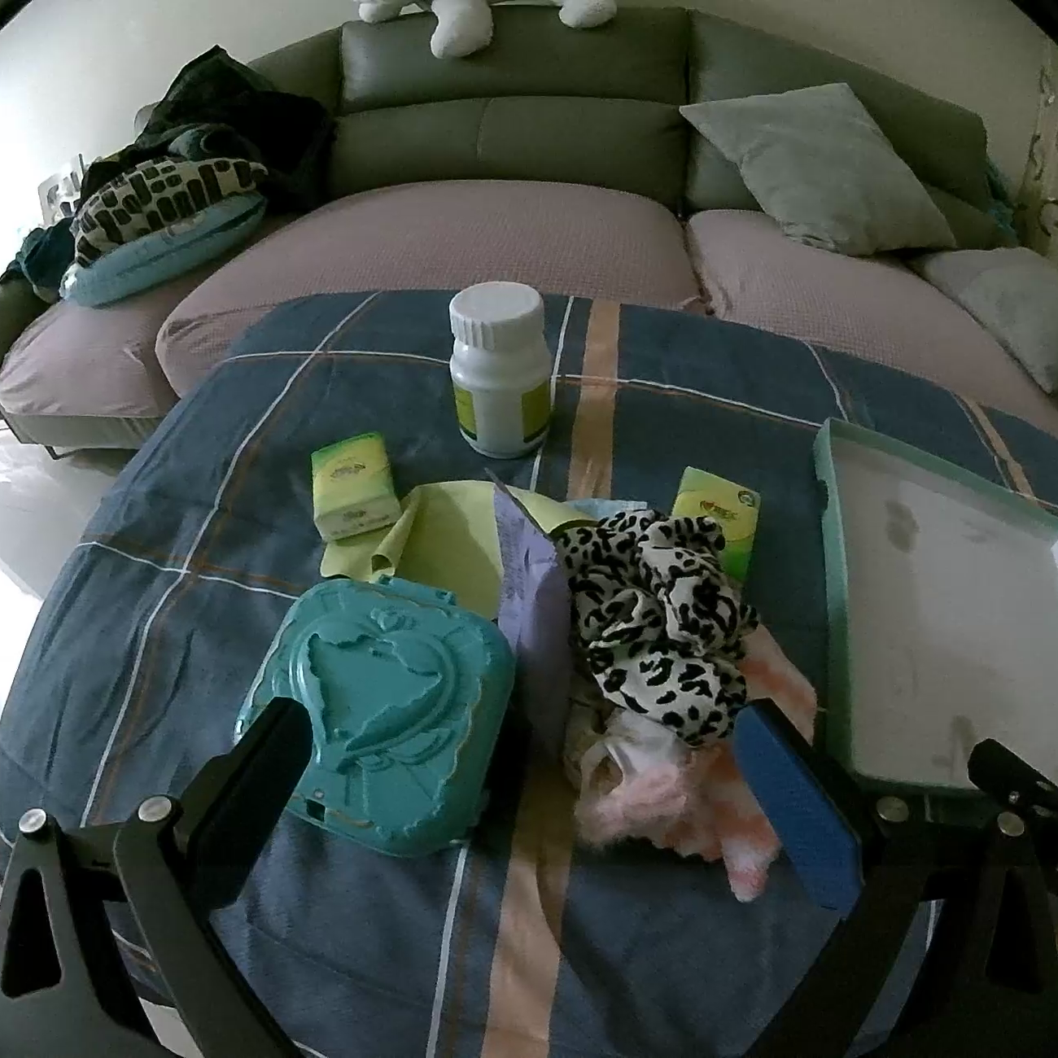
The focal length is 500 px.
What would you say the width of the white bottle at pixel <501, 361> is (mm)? 56mm.
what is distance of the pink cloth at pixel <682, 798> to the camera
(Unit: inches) 4.7in.
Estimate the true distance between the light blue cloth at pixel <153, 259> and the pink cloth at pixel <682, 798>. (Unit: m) 0.960m.
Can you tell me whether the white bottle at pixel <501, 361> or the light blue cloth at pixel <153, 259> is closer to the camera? The white bottle.
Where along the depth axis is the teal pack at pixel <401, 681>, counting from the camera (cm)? 13.7cm.
